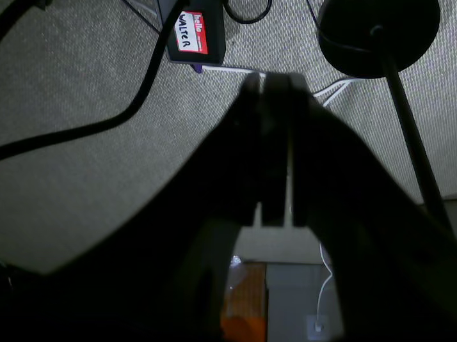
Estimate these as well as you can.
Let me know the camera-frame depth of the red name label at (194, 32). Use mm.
Depth: 570 millimeters.
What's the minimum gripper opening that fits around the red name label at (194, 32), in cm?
Around 5.2 centimeters, I'd say.
